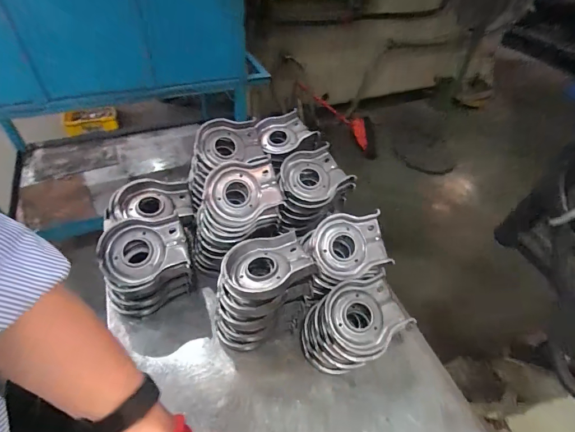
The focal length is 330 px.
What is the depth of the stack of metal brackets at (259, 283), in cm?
51.8
